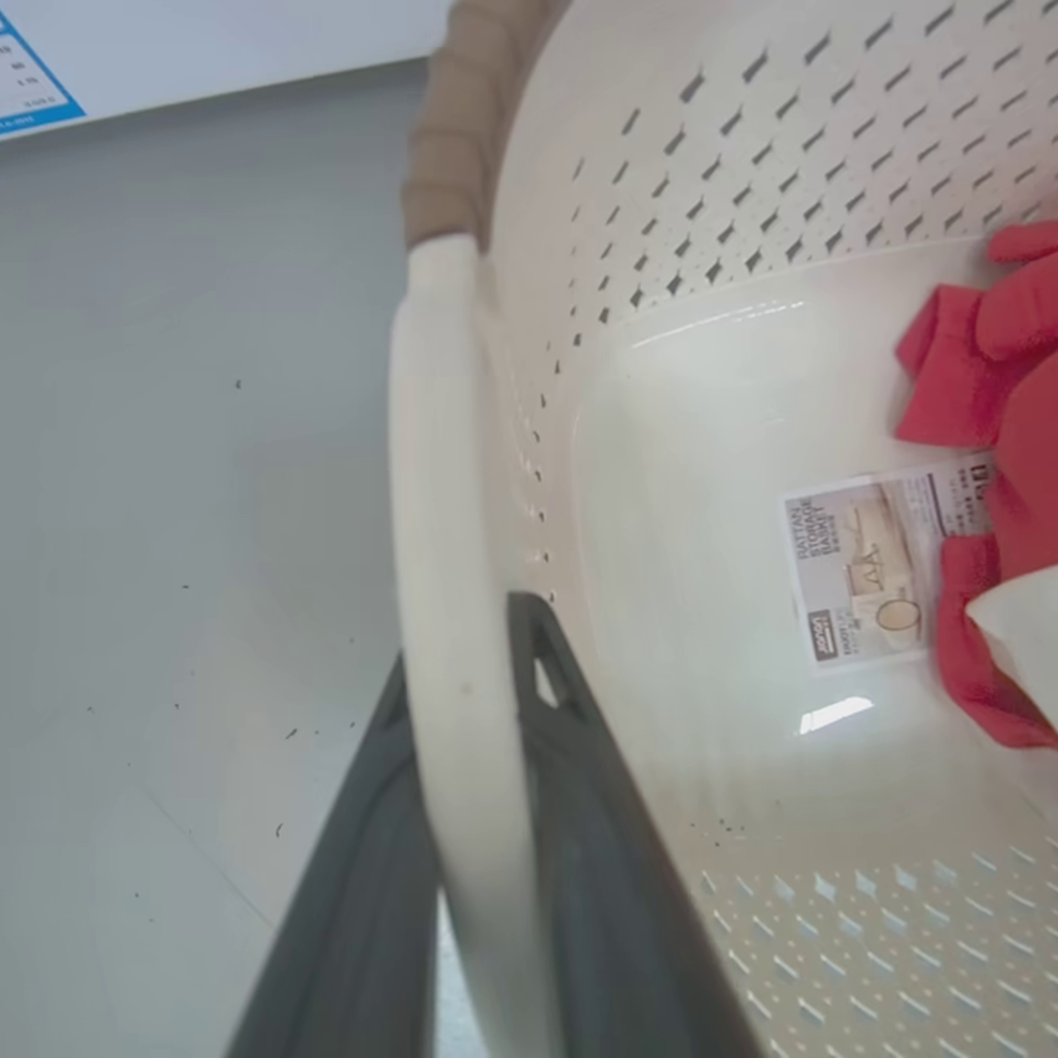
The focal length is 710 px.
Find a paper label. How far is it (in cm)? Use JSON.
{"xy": [870, 523], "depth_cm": 21.8}
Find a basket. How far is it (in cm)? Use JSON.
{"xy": [713, 171], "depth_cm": 15.9}
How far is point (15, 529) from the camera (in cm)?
22.2
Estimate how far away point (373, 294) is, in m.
0.220
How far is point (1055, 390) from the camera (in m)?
0.175
